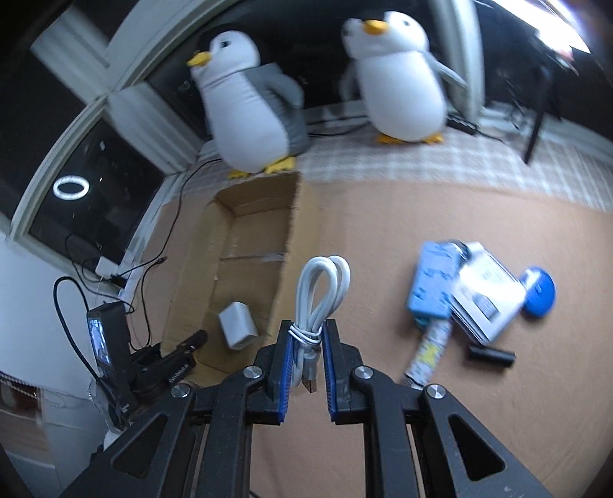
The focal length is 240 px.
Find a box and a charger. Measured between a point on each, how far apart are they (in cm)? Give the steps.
Box: at (295, 230), depth ≈ 23.7 cm
Charger: at (238, 326), depth ≈ 25.7 cm
Difference in the image plane ≈ 12.5 cm
Depth difference = 25.7 − 23.7 = 2.0 cm
Distance = √(difference in the image plane² + depth difference²) = √(12.5² + 2.0²) = 12.7 cm
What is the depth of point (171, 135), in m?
0.503
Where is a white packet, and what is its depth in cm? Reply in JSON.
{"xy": [487, 299], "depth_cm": 16.7}
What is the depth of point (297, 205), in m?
0.243
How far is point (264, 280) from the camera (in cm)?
30.2
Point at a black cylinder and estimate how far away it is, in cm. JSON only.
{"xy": [490, 354], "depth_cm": 15.5}
